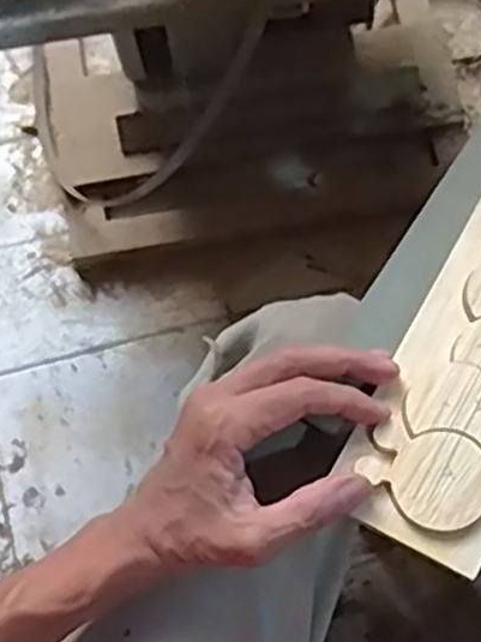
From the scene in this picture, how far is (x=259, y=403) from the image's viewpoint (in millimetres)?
372

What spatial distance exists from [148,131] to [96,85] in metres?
0.10

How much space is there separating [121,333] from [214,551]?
2.179 ft

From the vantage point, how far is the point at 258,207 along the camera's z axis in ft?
3.47

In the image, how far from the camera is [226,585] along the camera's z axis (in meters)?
0.40

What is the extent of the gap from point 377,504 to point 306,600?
83 mm

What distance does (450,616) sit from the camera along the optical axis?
2.832 ft

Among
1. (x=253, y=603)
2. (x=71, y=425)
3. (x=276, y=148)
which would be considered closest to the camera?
(x=253, y=603)

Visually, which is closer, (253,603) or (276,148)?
(253,603)

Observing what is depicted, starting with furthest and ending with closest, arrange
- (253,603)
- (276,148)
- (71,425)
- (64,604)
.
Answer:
(276,148)
(71,425)
(253,603)
(64,604)

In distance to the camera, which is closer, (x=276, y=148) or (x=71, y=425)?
(x=71, y=425)

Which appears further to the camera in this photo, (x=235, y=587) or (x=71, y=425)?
(x=71, y=425)

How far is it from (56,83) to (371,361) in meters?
0.83

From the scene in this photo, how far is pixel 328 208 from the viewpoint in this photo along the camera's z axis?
3.439 ft

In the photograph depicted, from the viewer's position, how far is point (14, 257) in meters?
1.06

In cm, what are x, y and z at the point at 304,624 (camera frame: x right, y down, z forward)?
(3.4, 16.2, 42.9)

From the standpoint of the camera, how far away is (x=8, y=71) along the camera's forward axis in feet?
3.79

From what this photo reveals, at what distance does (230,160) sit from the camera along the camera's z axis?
1.07 m

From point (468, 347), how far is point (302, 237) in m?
0.65

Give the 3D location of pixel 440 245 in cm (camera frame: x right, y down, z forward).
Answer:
(10.3, -3.7, 43.9)

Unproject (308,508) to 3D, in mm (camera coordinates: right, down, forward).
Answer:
(30, 83, 363)

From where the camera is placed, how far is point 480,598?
867 millimetres

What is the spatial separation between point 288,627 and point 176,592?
0.07 m
